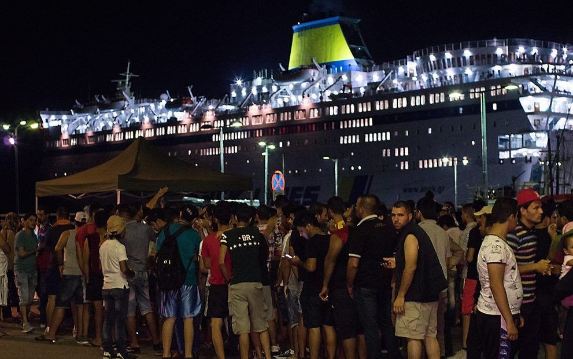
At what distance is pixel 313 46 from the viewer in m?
66.2

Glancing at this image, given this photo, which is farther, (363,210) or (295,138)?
(295,138)

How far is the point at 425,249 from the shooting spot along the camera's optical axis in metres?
7.05

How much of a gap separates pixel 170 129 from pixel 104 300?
63731mm

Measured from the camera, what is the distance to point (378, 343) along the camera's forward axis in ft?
26.0

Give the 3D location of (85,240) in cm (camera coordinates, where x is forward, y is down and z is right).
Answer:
(1030, 80, -264)

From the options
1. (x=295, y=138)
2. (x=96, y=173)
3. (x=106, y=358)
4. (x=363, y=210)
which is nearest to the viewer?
(x=363, y=210)

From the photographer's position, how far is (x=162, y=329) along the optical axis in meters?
10.1

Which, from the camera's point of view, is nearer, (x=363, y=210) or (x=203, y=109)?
(x=363, y=210)

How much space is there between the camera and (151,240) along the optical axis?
11389mm

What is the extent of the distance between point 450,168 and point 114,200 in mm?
28201

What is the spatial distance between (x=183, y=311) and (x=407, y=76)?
49.4 m

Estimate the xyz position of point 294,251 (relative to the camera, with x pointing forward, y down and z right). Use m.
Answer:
(8.88, 0.82, 0.09)

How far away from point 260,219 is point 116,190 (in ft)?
14.3

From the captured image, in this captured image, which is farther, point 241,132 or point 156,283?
point 241,132

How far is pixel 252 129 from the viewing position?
214ft

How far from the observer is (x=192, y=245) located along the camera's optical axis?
30.2ft

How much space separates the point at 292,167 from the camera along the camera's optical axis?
60.6 m

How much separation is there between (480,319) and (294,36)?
62.8 meters

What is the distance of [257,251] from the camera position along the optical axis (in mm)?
8641

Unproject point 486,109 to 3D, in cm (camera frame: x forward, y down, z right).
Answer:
(4901, -436, 1251)

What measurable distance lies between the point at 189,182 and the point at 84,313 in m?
4.27

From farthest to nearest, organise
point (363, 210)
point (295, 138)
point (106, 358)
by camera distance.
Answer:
point (295, 138) → point (106, 358) → point (363, 210)
